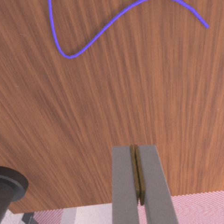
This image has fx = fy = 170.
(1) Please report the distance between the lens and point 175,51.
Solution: 0.194 metres from the camera.
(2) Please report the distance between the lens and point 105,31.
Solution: 0.183 metres from the camera.
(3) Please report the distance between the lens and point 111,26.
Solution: 0.180 metres from the camera.
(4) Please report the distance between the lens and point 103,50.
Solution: 0.194 metres from the camera.
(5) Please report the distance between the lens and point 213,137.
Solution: 0.268 metres from the camera.
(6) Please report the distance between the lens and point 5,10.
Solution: 0.172 metres from the camera.
